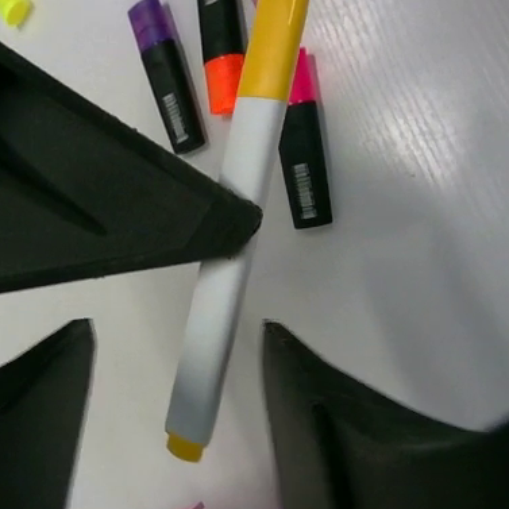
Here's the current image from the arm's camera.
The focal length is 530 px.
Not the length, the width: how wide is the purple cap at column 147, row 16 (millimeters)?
Approximately 25 mm.
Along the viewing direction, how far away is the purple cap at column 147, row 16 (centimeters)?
Roughly 35.4 cm.
